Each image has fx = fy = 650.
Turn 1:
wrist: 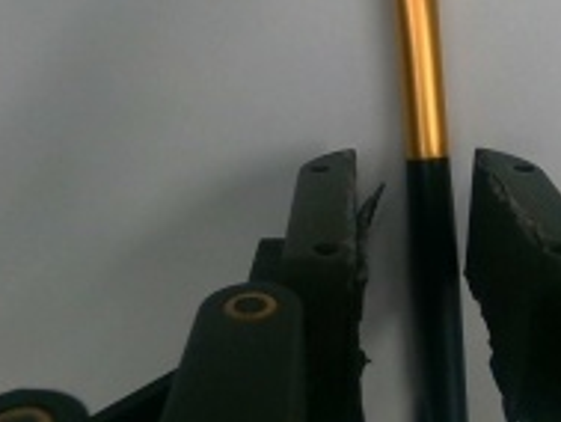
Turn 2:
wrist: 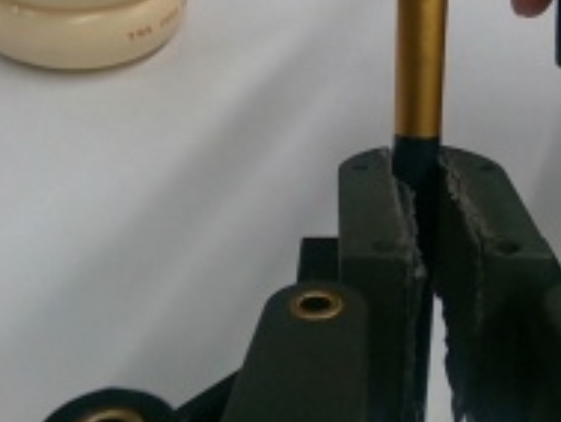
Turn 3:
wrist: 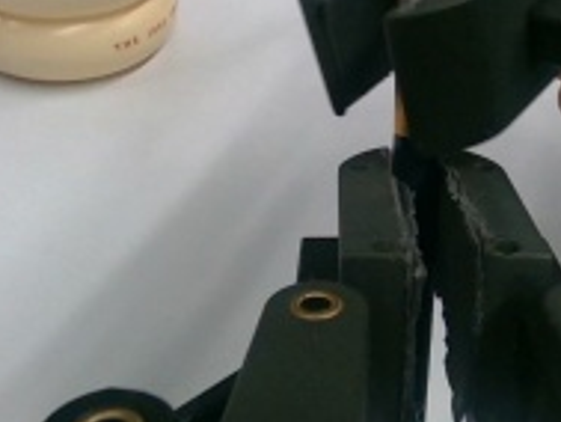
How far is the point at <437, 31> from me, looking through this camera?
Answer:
2.8 inches
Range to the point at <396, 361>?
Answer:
3.0 inches
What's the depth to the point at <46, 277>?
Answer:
9.2 inches
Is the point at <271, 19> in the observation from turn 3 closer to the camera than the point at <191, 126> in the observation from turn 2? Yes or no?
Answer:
no
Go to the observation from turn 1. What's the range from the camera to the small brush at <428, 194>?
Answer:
4.1 inches
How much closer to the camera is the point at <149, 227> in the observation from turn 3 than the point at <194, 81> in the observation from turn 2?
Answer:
2.2 inches
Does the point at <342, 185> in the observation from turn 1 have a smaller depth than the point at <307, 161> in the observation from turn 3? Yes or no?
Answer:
yes
